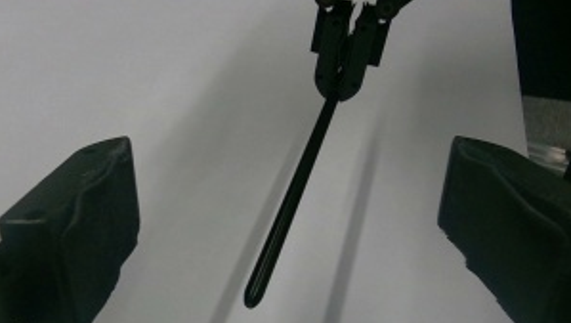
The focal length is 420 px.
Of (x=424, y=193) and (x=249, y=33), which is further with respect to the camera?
(x=249, y=33)

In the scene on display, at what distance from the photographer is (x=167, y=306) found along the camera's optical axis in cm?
17.2

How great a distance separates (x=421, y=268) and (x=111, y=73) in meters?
0.242

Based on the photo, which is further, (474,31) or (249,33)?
(474,31)

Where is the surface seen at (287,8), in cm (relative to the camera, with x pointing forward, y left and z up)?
(38.9, -0.1, 14.1)

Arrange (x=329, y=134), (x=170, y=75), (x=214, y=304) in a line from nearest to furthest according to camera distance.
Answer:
(x=214, y=304) < (x=329, y=134) < (x=170, y=75)

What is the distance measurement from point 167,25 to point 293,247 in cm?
24.3

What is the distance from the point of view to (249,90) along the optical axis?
0.955 feet

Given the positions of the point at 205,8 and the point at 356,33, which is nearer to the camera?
the point at 356,33

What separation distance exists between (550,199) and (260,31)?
30.9 centimetres

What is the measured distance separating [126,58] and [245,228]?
0.184m

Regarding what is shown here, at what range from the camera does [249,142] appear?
252 mm

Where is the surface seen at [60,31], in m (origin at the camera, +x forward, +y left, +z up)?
(0.333, 0.185, 0.107)

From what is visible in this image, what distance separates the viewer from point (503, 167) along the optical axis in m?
0.088

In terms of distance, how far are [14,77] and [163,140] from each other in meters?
0.132

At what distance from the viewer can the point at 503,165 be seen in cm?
8.8

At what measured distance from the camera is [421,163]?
251 mm

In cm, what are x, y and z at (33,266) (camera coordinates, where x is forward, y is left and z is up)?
(6.7, 4.3, -1.8)

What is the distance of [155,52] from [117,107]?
0.073 metres

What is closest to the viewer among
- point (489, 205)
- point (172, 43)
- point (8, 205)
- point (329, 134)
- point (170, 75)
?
point (489, 205)

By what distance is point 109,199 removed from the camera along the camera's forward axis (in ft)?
0.279

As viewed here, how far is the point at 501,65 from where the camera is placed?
341 mm

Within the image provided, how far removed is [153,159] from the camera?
0.772ft
